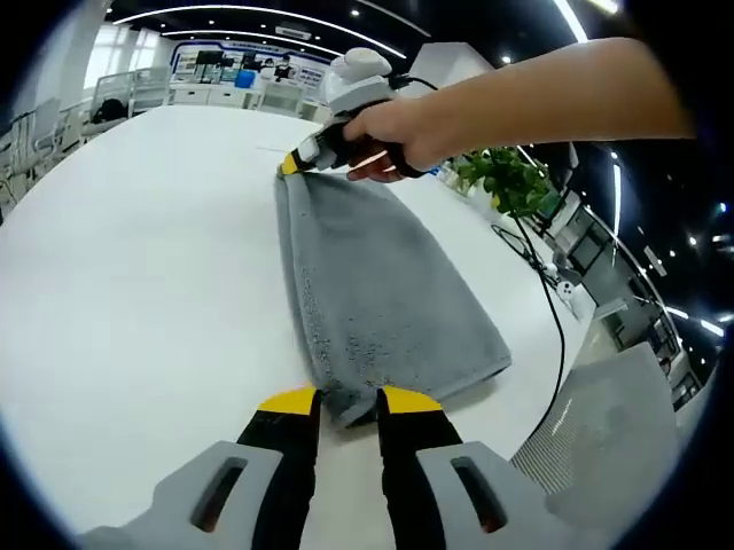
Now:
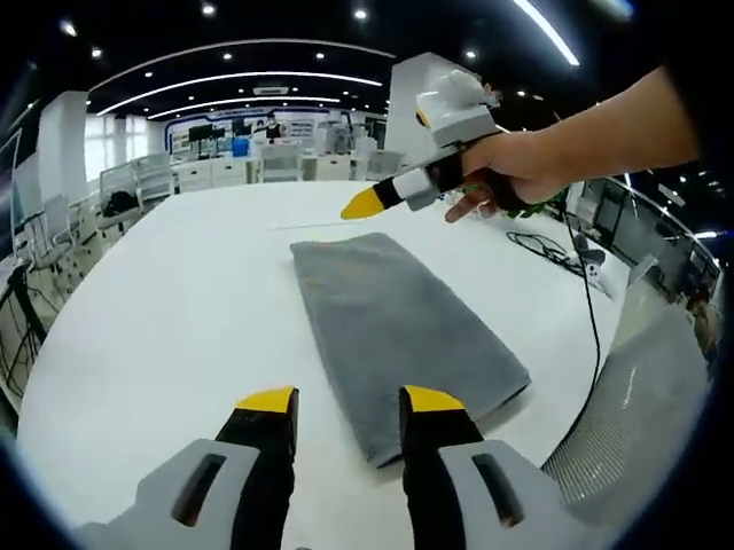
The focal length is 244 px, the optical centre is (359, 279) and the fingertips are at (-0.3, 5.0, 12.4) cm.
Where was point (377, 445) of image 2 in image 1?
[346, 396]
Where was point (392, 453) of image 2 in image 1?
[365, 410]
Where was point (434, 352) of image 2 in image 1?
[419, 304]
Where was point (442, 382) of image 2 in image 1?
[425, 341]
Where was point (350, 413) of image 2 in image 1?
[317, 344]
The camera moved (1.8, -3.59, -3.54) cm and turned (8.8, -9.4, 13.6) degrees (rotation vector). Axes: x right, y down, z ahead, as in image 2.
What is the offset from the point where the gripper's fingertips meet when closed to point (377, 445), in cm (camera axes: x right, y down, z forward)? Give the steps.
Same point in image 1: (346, 396)
Lens distortion: noticeable, but triangulation still works here
Without the rotation = (346, 396) rotated by (-8.8, 9.4, -13.6) degrees = (422, 443)
Shift in x = 422 - 377 = 45 px
Pixels from centre = 422 - 359 = 63 px
Depth = (focal length * move right - pixels from centre * move ahead) / shift = (244 * 1.8 - 63 * (-3.54)) / 45 = (439.2 - (-223.02)) / 45 = 662.22 / 45 = 14.7 cm
Right of the camera: about 1.4 cm
Down from the camera: about 12.0 cm
From the fingertips = (right, down, depth) - fingertips = (1.4, 12.0, 14.7) - (-0.3, 5.0, 12.4) = (1.7, 7.0, 2.3) cm
Between the fingers? no
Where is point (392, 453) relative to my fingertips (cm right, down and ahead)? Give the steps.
Same point in image 1: (365, 410)
Lens distortion: noticeable, but triangulation still works here
Without the rotation = (365, 410) rotated by (-8.8, 9.4, -13.6) degrees = (448, 457)
Shift in x = 448 - 392 = 56 px
Pixels from centre = 448 - 359 = 89 px
Depth = (focal length * move right - pixels from centre * move ahead) / shift = (244 * 1.8 - 89 * (-3.54)) / 56 = (439.2 - (-315.06)) / 56 = 754.26 / 56 = 13.5 cm
Right of the camera: about 2.3 cm
Down from the camera: about 11.9 cm
From the fingertips = (right, down, depth) - fingertips = (2.3, 11.9, 13.5) - (-0.3, 5.0, 12.4) = (2.6, 6.9, 1.1) cm
Between the fingers? no
